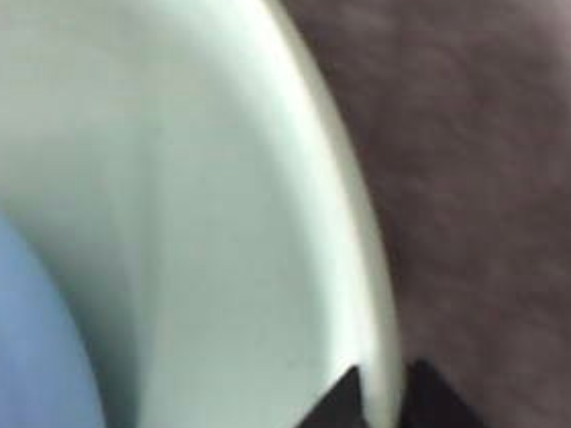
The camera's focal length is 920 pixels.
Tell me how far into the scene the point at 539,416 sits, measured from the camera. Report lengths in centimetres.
13.2 centimetres
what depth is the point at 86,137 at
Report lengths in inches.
6.0 inches
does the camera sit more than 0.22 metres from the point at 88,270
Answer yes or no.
no
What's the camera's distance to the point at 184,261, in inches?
5.7 inches
